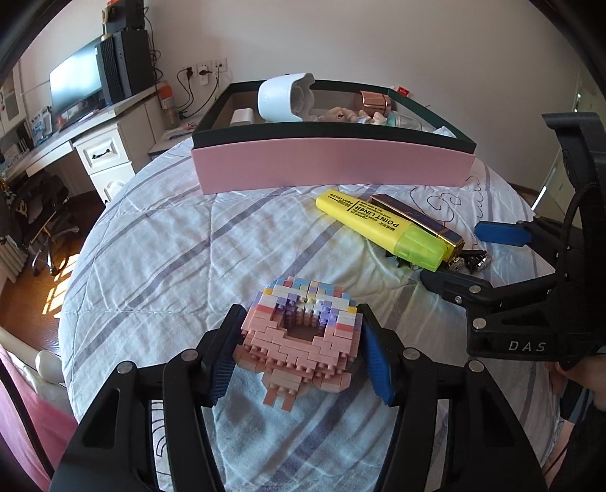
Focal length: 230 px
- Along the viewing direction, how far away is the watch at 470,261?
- 0.139 m
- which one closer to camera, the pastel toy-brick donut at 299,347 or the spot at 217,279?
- the pastel toy-brick donut at 299,347
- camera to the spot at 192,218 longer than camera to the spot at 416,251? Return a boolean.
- true
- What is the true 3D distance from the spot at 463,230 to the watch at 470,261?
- 0.042 m
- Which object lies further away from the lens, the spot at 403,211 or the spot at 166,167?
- the spot at 166,167
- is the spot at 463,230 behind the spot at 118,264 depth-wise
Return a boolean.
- true
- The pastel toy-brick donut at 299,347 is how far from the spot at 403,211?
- 0.118 m
